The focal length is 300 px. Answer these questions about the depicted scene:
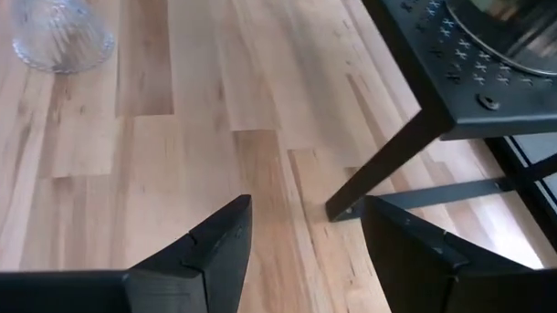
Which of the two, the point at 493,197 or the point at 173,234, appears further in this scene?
the point at 493,197

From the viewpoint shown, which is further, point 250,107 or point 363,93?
point 363,93

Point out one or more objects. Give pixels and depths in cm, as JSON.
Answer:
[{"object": "rack leg", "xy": [380, 164], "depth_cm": 16.0}]

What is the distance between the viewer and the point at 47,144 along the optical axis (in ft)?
0.680

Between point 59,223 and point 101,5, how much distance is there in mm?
221

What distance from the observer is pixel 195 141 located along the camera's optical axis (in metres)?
0.236

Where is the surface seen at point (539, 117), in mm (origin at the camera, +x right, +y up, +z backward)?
(114, 17, -125)

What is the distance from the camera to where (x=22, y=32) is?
9.18 inches

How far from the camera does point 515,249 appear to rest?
0.257 metres

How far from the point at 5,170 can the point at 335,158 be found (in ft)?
0.788

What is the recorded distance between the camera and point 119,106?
0.236 metres

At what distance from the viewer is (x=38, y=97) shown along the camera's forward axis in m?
0.224

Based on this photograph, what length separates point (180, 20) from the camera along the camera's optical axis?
30.4cm

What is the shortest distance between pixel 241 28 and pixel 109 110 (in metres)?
0.165

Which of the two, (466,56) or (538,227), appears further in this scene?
(538,227)

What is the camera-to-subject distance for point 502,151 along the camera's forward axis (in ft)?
1.013

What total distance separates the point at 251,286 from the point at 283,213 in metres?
0.056

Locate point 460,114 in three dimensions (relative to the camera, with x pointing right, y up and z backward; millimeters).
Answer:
(72, 17, -114)
